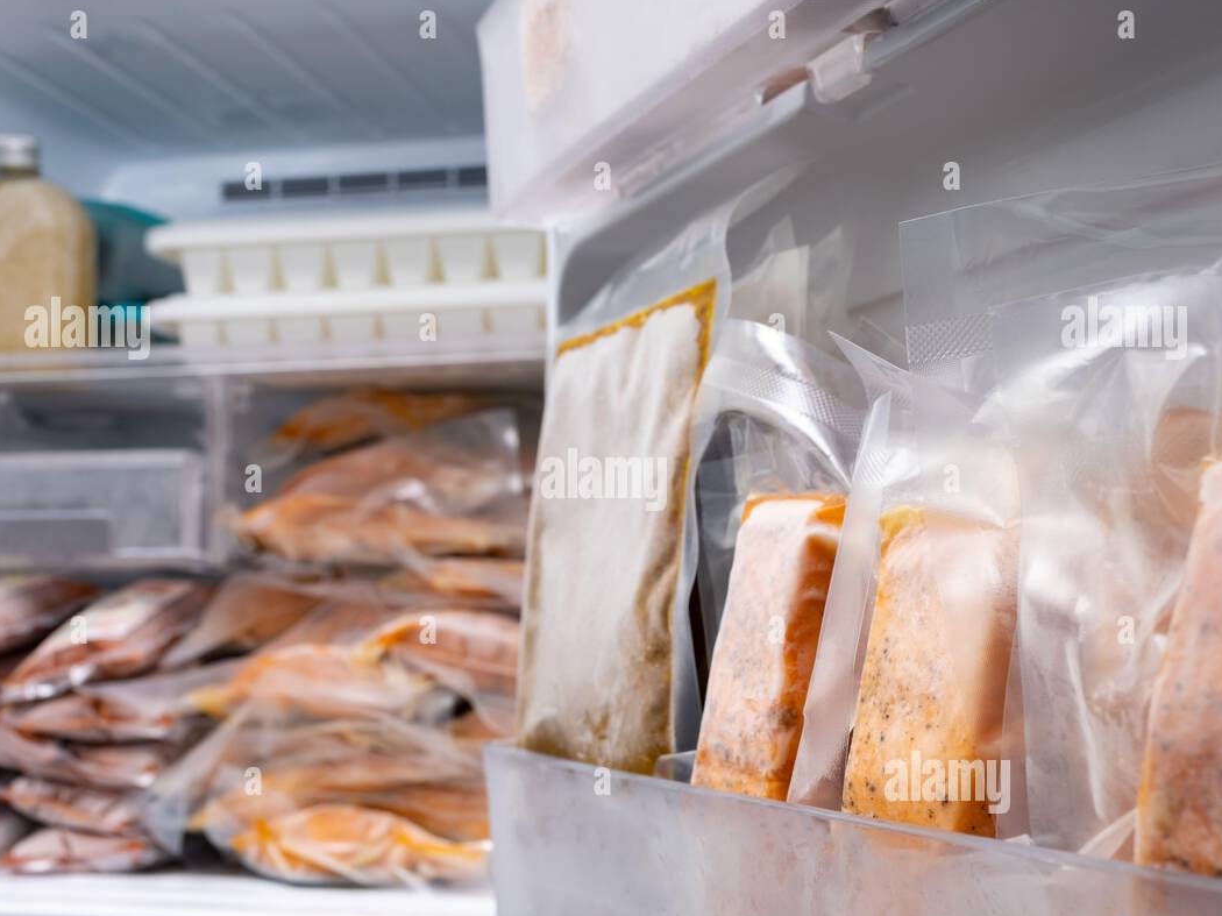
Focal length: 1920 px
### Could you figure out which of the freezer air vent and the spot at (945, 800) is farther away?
the freezer air vent

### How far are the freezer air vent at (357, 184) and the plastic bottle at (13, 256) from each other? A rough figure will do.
25 centimeters

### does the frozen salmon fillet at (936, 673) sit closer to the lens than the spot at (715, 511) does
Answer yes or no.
yes

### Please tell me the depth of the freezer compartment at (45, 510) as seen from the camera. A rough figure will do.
122 centimeters

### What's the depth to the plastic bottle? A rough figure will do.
124 centimeters

